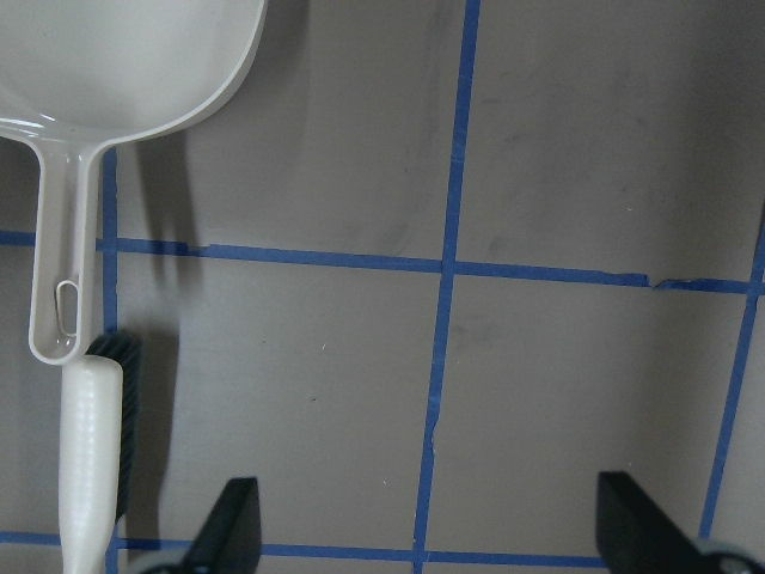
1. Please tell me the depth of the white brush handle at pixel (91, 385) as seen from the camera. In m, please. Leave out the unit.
0.345
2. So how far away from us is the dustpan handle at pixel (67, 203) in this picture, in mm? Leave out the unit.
316
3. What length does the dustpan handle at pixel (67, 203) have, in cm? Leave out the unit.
12.6
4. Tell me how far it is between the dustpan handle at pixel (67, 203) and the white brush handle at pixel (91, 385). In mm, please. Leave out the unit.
113
